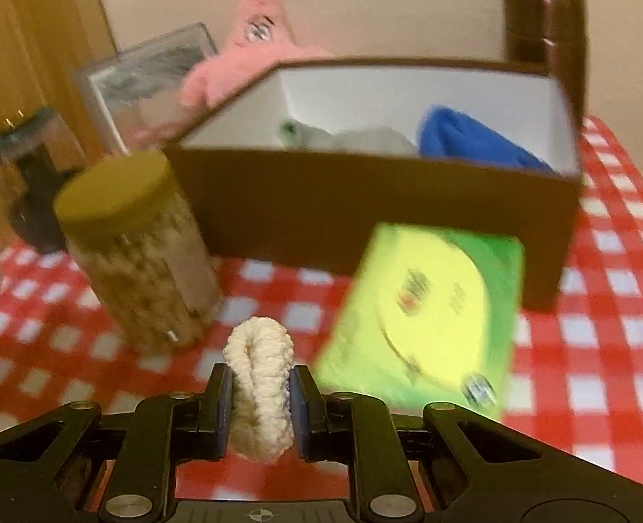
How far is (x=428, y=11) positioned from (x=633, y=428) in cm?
56.6

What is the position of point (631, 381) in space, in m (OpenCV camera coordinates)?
(0.225, 0.083, 0.258)

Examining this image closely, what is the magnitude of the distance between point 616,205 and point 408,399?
0.369 m

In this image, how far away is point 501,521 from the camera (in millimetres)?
57

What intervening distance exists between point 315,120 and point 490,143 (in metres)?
0.255

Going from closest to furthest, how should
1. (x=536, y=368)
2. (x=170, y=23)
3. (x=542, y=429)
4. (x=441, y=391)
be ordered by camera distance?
1. (x=441, y=391)
2. (x=542, y=429)
3. (x=536, y=368)
4. (x=170, y=23)

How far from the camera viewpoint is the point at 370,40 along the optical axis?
609mm

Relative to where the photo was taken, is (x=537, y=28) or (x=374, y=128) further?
(x=374, y=128)

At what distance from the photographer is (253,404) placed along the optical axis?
13.5 cm

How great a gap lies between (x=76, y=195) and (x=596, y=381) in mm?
396

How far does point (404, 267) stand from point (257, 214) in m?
0.159

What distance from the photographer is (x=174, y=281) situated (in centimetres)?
31.6

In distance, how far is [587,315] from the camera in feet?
1.018

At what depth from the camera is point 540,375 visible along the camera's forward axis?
0.924ft

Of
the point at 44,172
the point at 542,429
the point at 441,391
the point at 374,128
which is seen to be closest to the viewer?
the point at 441,391

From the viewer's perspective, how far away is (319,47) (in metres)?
0.634

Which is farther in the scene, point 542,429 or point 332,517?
point 542,429

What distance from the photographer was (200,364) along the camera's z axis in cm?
33.7

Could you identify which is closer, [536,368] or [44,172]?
[536,368]

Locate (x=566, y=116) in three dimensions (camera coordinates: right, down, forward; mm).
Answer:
(215, -123, 333)

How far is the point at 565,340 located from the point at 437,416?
0.851 feet

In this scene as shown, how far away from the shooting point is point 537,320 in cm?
31.7

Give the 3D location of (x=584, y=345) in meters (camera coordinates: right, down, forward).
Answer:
(0.198, 0.060, 0.291)
